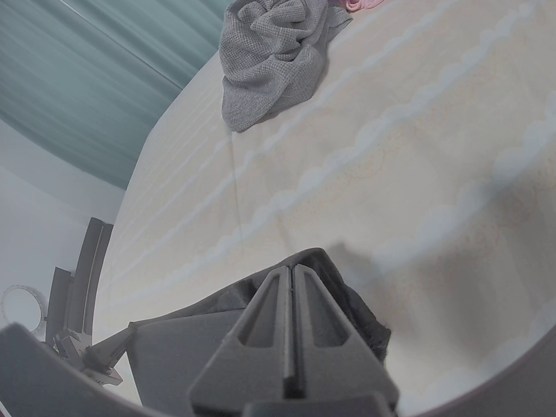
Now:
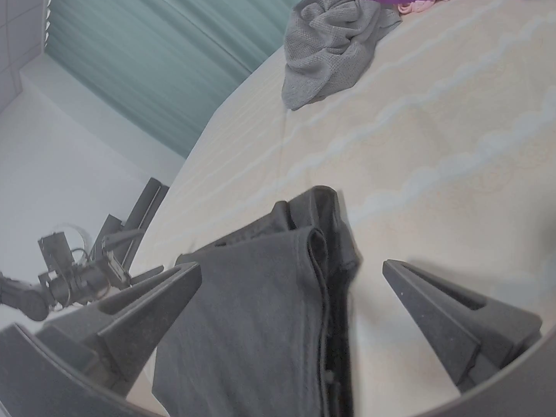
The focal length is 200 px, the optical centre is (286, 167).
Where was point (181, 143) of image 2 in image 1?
[118, 174]
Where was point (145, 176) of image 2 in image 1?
[85, 217]
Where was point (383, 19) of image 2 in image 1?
[332, 17]
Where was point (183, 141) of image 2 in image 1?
[119, 171]
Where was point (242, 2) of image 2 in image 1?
[168, 14]
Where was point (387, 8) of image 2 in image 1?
[335, 5]
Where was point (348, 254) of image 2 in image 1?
[371, 330]
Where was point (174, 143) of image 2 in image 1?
[110, 175]
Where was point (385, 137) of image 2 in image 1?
[377, 165]
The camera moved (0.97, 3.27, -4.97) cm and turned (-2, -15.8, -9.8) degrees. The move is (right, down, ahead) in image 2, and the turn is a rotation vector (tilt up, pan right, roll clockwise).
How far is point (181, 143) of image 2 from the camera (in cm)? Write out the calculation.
Same point in image 1: (118, 174)
Lens distortion: too large to triangulate
Depth by eye ≈ 232.8 cm
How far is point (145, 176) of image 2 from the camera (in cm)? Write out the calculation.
Same point in image 1: (85, 217)
Lens distortion: too large to triangulate
Depth by eye ≈ 216.7 cm
